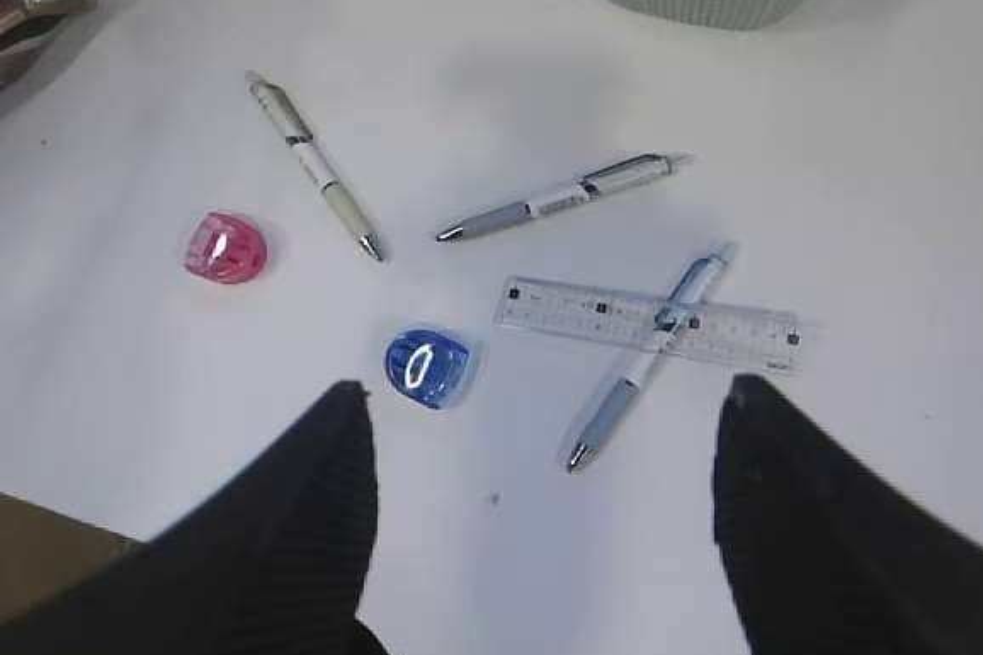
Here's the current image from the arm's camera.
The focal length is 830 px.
Would nudging the ruler at pixel (648,315) rightward in the camera's view give it more room from the blue sharpener at pixel (429,368)?
yes
In an upside-down mirrored copy of this picture, flipped only top to bottom, which half holds the ruler at pixel (648,315): right or left?
right
